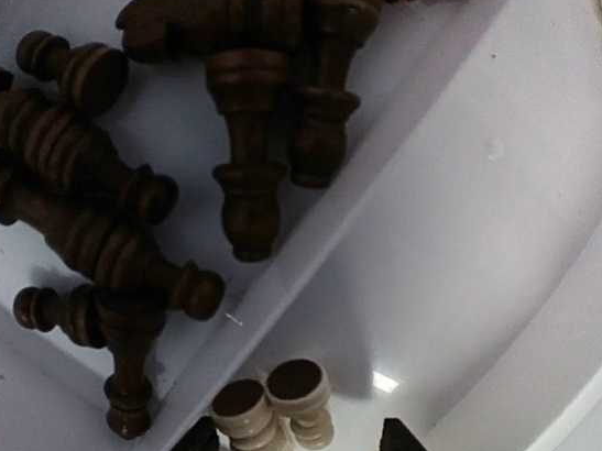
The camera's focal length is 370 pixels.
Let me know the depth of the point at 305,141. 0.071 m
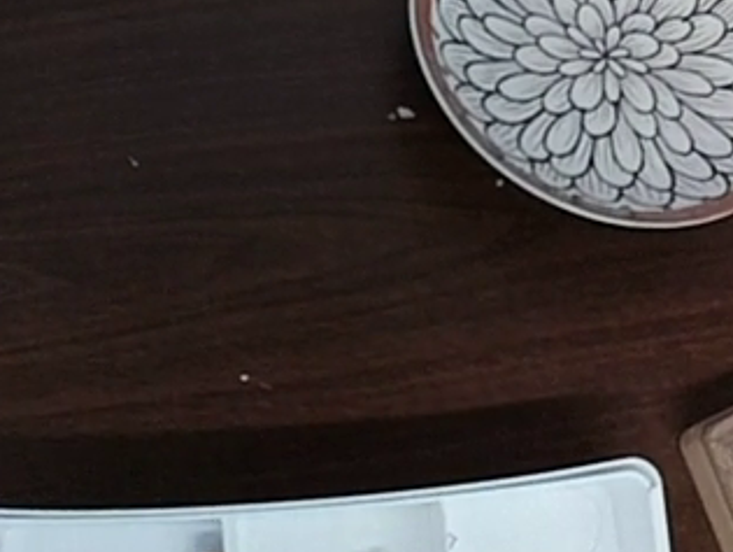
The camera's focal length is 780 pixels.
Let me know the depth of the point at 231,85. 0.359 m
